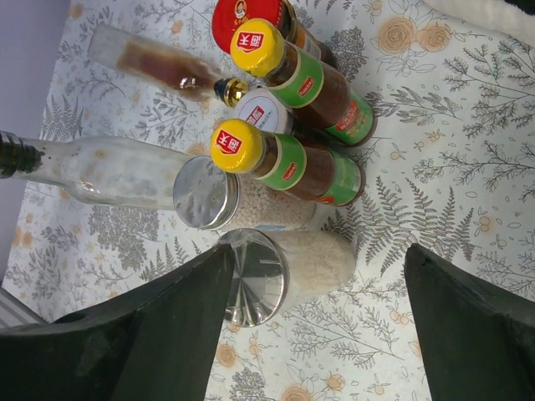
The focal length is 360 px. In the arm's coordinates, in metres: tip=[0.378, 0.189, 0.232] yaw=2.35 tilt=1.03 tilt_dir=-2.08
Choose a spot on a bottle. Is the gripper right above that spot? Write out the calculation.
Bottle: at (309, 87)
Where the gripper would land: (417, 241)
Gap right in the image ≈ -0.049 m
Gap up in the image ≈ 0.114 m
Image right, in the arm's axes = (cos(yaw), sin(yaw)) = (cos(2.35), sin(2.35)) = (-0.703, 0.711)
Image up, in the arm's axes = (-sin(yaw), cos(yaw)) = (-0.711, -0.703)
Move = gap right × image right + gap up × image up = -0.049 × (-0.703, 0.711) + 0.114 × (-0.711, -0.703) = (-0.047, -0.115) m
Goal = tip + move = (0.378, 0.189) + (-0.047, -0.115) = (0.331, 0.074) m
Length of the move = √((-0.047)² + (-0.115)²) = 0.124 m
Lined up (within 0.02 m)? 0.124 ≥ 0.02, so no
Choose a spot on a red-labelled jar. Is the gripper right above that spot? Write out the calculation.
Red-labelled jar: at (228, 20)
Where the gripper would land: (417, 241)
Gap right in the image ≈ -0.122 m
Gap up in the image ≈ 0.184 m
Image right, in the arm's axes = (cos(yaw), sin(yaw)) = (cos(2.35), sin(2.35)) = (-0.703, 0.711)
Image up, in the arm's axes = (-sin(yaw), cos(yaw)) = (-0.711, -0.703)
Move = gap right × image right + gap up × image up = -0.122 × (-0.703, 0.711) + 0.184 × (-0.711, -0.703) = (-0.045, -0.216) m
Goal = tip + move = (0.378, 0.189) + (-0.045, -0.216) = (0.333, -0.027) m
Length of the move = √((-0.045)² + (-0.216)²) = 0.221 m
Lined up (within 0.02 m)? 0.221 ≥ 0.02, so no
